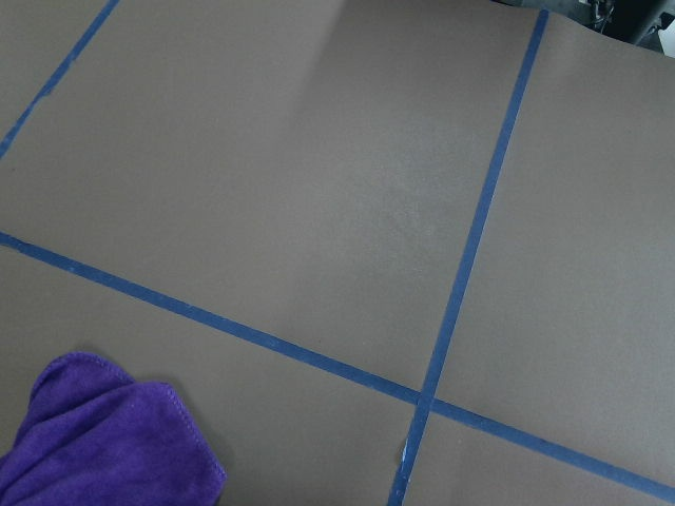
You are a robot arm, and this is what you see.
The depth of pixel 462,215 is 16.1 in.
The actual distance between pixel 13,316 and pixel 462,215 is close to 14.1 in.
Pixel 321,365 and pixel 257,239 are 4.4 in apart.
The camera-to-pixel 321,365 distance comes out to 14.2 in.
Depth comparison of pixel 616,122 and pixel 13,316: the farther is pixel 616,122.
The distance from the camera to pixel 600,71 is 18.6 in.
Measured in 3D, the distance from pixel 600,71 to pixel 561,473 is 14.6 in.
